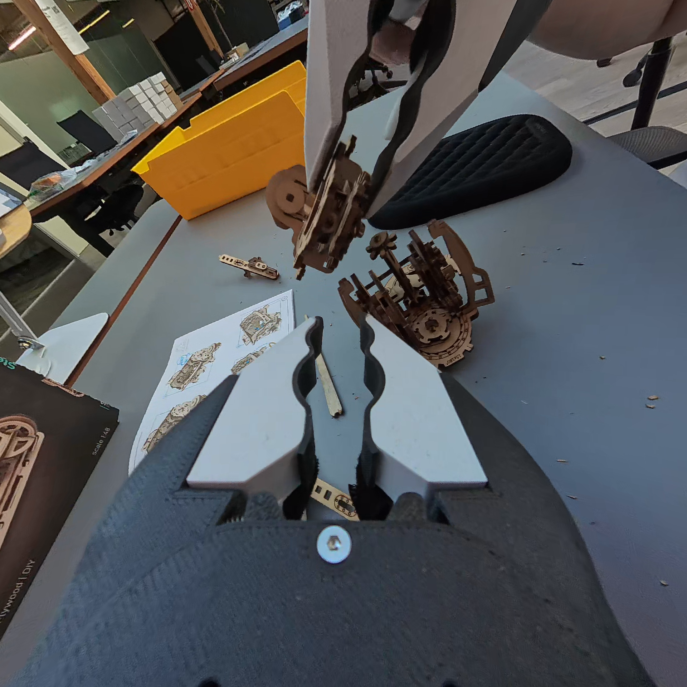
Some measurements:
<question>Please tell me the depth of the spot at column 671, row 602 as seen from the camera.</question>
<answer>The spot at column 671, row 602 sits 10 cm from the camera.</answer>
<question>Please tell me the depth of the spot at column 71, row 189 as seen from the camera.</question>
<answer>The spot at column 71, row 189 sits 168 cm from the camera.</answer>
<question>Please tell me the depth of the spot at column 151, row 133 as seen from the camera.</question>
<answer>The spot at column 151, row 133 sits 223 cm from the camera.</answer>
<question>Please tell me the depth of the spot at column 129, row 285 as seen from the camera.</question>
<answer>The spot at column 129, row 285 sits 45 cm from the camera.</answer>
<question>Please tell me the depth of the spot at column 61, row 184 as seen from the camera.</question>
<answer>The spot at column 61, row 184 sits 184 cm from the camera.</answer>
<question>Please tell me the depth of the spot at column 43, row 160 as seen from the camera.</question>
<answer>The spot at column 43, row 160 sits 226 cm from the camera.</answer>
